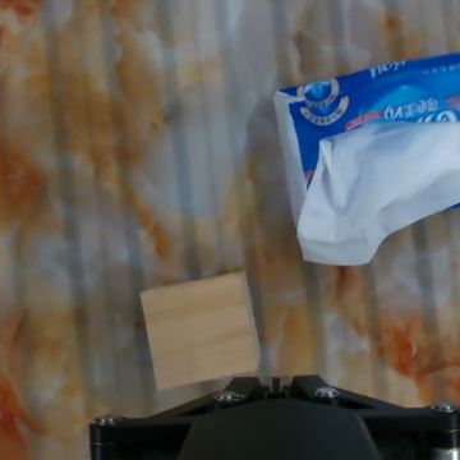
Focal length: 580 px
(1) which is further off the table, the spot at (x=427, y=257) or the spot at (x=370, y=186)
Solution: the spot at (x=370, y=186)
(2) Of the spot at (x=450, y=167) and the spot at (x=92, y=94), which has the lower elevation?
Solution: the spot at (x=92, y=94)
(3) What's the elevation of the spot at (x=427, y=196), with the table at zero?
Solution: 4.4 cm
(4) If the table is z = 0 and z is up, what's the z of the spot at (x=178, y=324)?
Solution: 5.8 cm
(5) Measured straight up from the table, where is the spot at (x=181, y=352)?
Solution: 5.8 cm
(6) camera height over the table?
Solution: 40.4 cm
